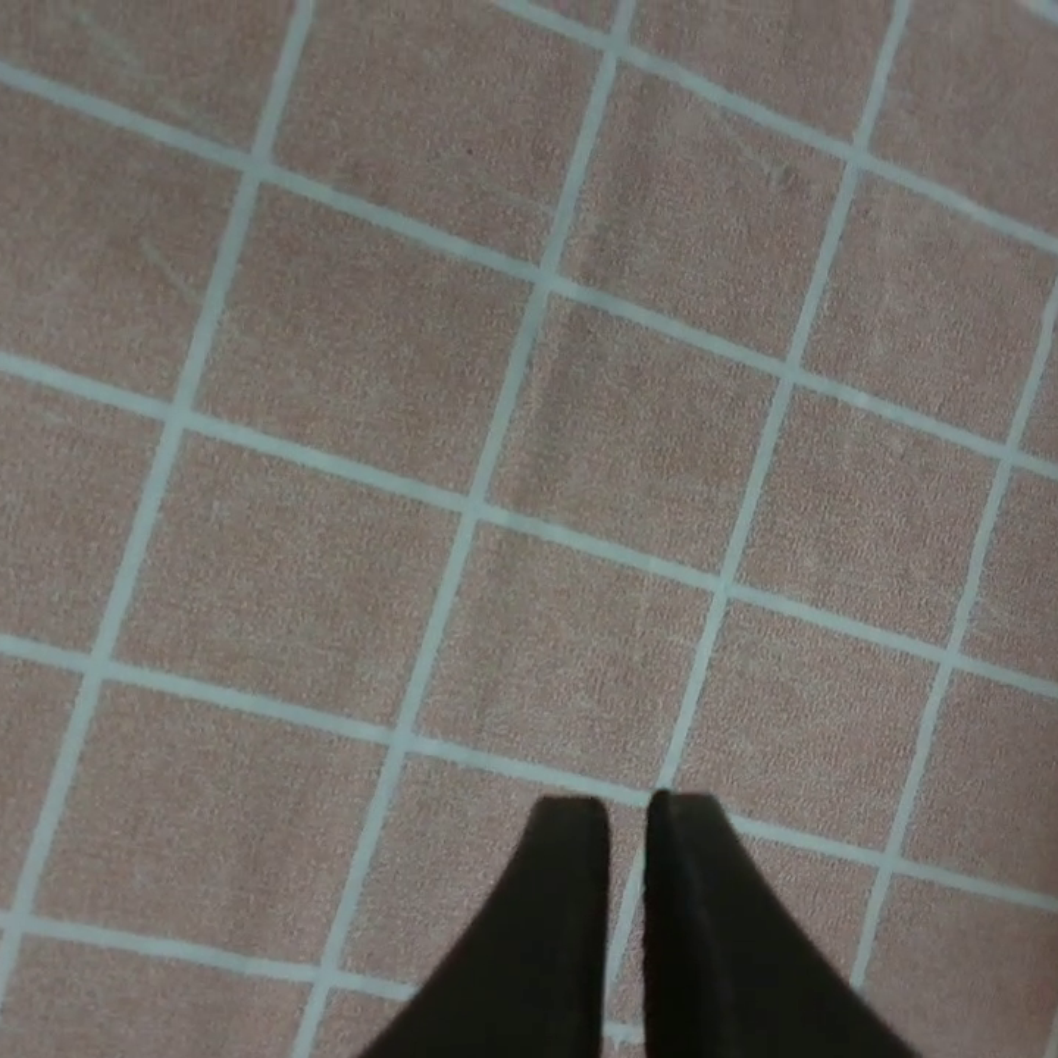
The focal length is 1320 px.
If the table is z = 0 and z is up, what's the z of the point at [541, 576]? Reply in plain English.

Relative to the table, the height of the point at [541, 576] is 0.0 cm.

